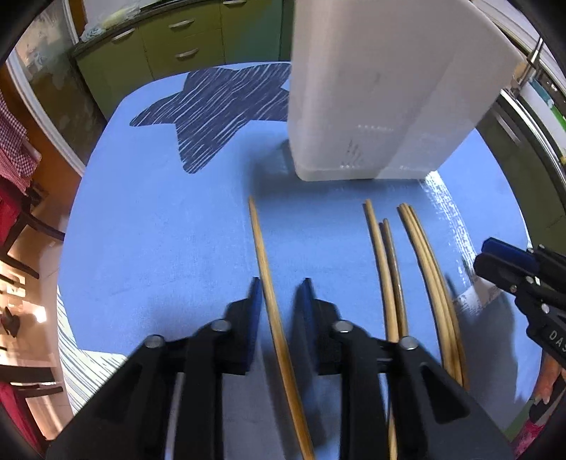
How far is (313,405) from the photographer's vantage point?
0.335ft

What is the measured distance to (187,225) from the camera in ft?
0.472

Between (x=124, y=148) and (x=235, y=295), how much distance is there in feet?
0.634

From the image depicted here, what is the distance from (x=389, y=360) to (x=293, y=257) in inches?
3.49

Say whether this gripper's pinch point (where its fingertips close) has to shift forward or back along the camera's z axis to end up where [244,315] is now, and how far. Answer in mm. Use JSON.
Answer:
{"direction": "back", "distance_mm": 38}

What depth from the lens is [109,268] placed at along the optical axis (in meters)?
0.127

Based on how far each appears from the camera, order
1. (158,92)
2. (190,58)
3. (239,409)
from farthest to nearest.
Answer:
(190,58) > (158,92) > (239,409)

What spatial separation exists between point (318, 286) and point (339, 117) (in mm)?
100

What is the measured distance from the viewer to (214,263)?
135 millimetres

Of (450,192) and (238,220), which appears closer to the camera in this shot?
(238,220)

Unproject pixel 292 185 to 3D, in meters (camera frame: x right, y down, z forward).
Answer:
(0.009, -0.035, 0.160)

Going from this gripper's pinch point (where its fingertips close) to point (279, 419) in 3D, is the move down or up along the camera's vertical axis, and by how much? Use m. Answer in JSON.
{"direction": "down", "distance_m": 0.081}

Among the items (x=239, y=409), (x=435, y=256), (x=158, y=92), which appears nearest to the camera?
(x=239, y=409)

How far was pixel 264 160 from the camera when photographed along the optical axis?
16.9cm

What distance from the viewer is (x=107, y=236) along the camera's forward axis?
137 millimetres

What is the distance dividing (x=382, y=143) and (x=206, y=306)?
0.501 ft

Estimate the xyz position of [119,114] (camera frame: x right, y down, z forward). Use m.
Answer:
(-0.221, -0.161, 0.202)

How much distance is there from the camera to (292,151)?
0.521 feet

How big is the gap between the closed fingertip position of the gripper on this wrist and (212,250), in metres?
0.051

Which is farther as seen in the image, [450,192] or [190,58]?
[190,58]

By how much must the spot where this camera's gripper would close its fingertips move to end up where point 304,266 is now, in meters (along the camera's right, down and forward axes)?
(0.016, -0.013, 0.007)

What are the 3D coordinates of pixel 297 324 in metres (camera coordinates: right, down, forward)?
(0.010, 0.056, 0.123)

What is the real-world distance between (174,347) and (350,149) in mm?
144

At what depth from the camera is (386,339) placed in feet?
0.392

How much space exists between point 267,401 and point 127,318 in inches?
4.22

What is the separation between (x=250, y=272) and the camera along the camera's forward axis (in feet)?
0.439

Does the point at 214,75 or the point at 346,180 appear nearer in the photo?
the point at 346,180
